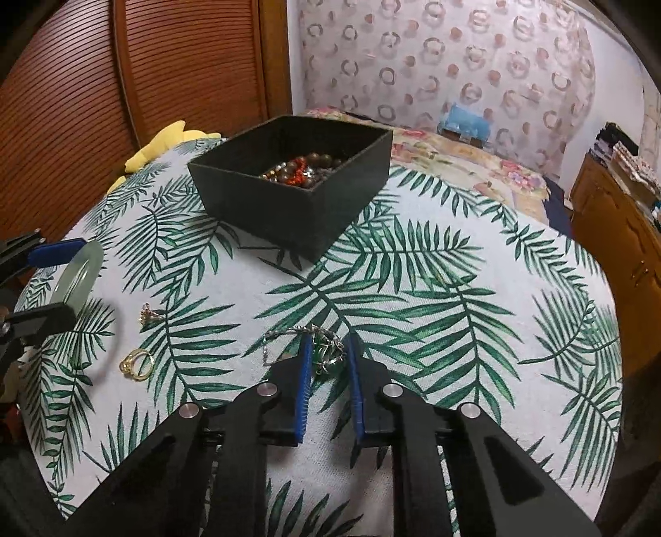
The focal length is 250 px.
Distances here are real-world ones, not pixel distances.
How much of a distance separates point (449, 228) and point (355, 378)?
15.8cm

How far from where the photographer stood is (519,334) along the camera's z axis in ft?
0.422

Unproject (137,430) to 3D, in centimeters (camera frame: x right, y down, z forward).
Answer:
(-11.3, 9.0, 9.8)

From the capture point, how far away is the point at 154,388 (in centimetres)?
11.6

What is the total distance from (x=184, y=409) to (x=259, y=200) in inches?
5.10

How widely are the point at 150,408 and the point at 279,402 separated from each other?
0.332ft

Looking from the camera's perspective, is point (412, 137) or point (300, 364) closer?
point (300, 364)

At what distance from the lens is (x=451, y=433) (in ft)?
0.206

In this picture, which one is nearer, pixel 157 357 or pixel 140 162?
pixel 157 357

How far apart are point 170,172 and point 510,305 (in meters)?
0.425

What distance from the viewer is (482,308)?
143 millimetres

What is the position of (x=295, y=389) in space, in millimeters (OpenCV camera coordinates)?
(-12, 38, 81)

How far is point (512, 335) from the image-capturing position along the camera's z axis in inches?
5.08

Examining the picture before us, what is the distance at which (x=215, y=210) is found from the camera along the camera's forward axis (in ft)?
0.654

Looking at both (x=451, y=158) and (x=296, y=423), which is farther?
(x=451, y=158)

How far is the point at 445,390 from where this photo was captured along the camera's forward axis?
0.114 meters

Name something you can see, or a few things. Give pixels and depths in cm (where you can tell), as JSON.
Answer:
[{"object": "palm-leaf cloth", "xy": [434, 289], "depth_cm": 15.5}, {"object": "small earring", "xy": [149, 315], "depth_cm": 14.8}, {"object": "gold ring", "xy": [136, 364]}, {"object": "green pendant", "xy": [324, 353], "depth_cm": 13.0}]

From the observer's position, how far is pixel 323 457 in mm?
98
